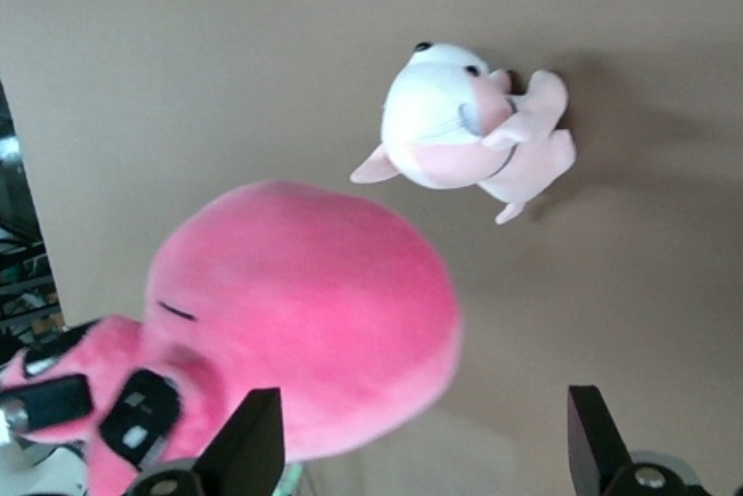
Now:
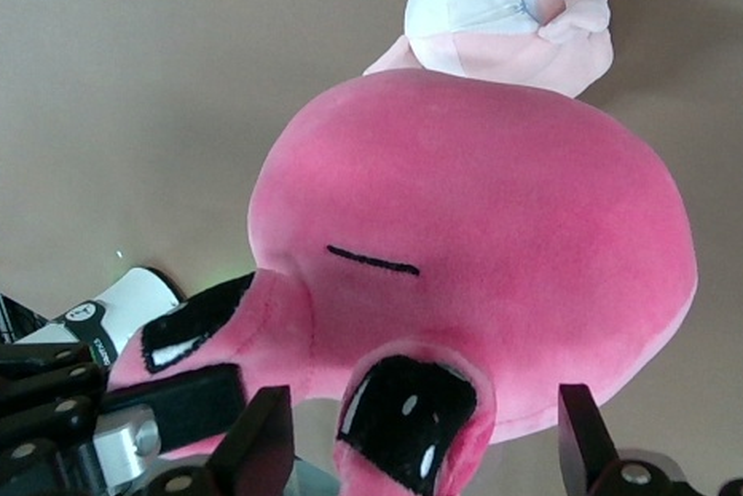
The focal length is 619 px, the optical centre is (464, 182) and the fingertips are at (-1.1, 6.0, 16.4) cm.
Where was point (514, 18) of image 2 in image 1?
[458, 132]
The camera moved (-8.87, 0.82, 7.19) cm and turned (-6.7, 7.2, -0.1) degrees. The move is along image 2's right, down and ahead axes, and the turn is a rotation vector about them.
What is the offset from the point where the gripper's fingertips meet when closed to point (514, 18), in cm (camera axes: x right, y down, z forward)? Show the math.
Match in image 1: (458, 132)
Lens distortion: small
With the camera's turn undone = (458, 132) rotated by (6.7, -7.2, 0.1) degrees = (379, 57)
Parallax in x = 379 - 514 = -135 px
Pixels from centre = 379 - 464 = -85 px
Depth = (focal length × move right - pixels from centre × move ahead) / parallax = (619 × (-8.87) - (-85) × 7.19) / (-135) = (-5490.53 - (-611.15)) / (-135) = -4879.38 / (-135) = 36.1 cm
Right of the camera = (x - centre x) × depth / focal length = (514 - 464) × 36.1 / 619 = 2.9 cm
Down from the camera = (y - centre y) × depth / focal length = (18 - 182) × 36.1 / 619 = -9.6 cm
From the fingertips = (right, down, depth) - fingertips = (2.9, -9.6, 36.1) - (-1.1, 6.0, 16.4) = (4.0, -15.6, 19.7) cm
Between the fingers? no
